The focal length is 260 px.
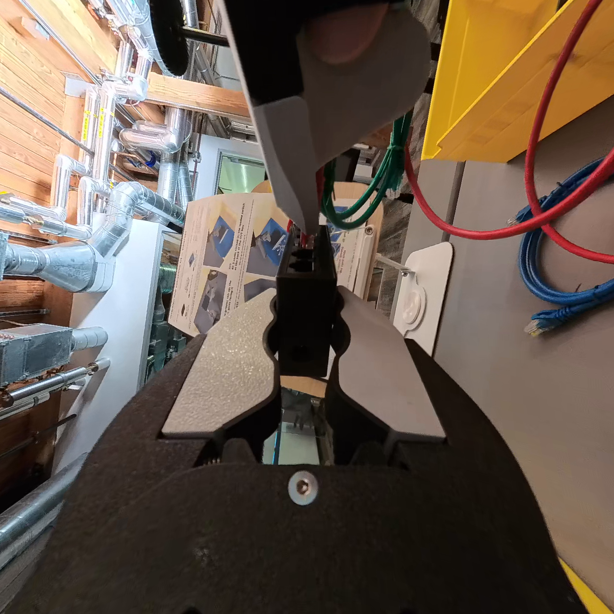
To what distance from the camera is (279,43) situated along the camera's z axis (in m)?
0.064

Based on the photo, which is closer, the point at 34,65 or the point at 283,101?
the point at 283,101

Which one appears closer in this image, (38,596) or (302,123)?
(38,596)

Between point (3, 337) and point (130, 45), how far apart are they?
2738 millimetres

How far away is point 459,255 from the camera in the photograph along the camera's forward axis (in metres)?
0.384

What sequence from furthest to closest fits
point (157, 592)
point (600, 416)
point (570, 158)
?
point (570, 158), point (600, 416), point (157, 592)

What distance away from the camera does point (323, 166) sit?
0.338 ft

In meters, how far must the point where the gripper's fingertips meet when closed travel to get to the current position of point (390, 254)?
2.858

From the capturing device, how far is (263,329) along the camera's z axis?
9.6 cm

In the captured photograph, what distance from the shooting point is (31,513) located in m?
2.061

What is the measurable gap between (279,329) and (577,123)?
34.5 cm

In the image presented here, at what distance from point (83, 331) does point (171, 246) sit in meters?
1.330

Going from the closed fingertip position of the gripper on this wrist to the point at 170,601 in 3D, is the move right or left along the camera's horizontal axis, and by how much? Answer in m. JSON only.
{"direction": "left", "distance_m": 0.019}

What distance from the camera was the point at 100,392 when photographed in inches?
106.88

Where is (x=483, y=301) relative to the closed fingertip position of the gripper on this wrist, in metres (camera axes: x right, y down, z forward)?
(0.219, 0.002, 0.174)

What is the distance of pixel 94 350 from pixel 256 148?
346.9 cm

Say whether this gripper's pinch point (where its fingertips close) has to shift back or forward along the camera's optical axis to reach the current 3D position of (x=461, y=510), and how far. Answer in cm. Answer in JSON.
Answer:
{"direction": "back", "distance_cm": 9.7}

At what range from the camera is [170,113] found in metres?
2.805

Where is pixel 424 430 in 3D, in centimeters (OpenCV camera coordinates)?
(2.9, 3.1, 6.4)

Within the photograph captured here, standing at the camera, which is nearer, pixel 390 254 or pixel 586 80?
pixel 586 80

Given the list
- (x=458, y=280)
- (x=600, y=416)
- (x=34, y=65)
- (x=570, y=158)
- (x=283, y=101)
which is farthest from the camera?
(x=34, y=65)

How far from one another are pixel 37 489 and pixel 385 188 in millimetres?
3581

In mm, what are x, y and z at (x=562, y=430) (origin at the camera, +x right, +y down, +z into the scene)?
(207, 100, 209)

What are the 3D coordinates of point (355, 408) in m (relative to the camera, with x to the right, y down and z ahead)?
(0.013, 0.027, 0.068)

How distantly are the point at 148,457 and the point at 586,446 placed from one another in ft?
0.937

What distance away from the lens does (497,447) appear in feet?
0.200

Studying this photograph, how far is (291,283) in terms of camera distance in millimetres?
99
